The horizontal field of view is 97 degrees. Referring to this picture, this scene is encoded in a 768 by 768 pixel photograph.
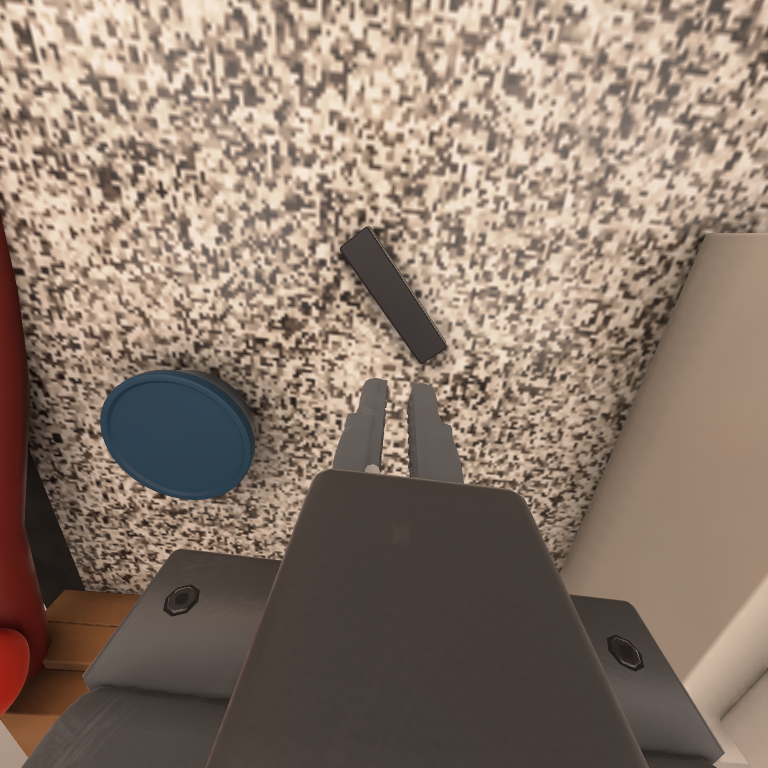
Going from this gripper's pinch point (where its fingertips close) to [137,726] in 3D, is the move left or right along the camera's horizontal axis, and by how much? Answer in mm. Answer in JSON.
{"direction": "left", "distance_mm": 35}

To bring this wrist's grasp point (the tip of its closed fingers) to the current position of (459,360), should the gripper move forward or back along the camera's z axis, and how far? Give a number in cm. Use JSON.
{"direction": "forward", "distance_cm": 10.0}

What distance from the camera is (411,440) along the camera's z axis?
5.26 inches

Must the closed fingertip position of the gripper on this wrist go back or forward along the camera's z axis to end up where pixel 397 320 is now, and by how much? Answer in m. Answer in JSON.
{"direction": "forward", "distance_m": 0.073}

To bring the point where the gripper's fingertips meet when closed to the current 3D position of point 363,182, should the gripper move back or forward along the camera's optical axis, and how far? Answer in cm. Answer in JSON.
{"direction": "forward", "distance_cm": 5.2}

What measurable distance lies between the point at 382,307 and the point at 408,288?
0.022 metres

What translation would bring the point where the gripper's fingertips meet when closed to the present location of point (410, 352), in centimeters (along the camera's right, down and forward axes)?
(1.4, -3.1, 9.8)

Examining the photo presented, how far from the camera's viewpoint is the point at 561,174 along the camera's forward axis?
216mm

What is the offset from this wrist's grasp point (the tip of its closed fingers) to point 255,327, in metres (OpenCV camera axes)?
(-0.105, -0.049, 0.092)

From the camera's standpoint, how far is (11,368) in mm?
263

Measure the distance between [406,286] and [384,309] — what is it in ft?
0.071

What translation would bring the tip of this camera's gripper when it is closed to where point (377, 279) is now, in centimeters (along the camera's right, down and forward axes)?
(-1.1, -7.7, 6.2)

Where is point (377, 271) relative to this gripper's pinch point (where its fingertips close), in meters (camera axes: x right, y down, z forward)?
(-0.011, -0.082, 0.060)

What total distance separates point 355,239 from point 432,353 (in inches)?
3.71

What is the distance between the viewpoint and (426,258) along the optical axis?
0.238m

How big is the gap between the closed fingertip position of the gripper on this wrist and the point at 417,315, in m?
0.091

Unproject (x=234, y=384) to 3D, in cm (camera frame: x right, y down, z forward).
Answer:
(-12.3, 0.0, 28.0)

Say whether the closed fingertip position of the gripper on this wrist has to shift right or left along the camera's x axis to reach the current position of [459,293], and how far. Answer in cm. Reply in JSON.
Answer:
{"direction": "right", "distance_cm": 4.8}

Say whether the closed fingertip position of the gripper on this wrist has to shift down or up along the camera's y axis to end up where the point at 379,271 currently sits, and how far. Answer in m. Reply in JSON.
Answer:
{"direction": "up", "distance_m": 0.082}

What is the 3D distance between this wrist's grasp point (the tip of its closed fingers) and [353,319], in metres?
0.108
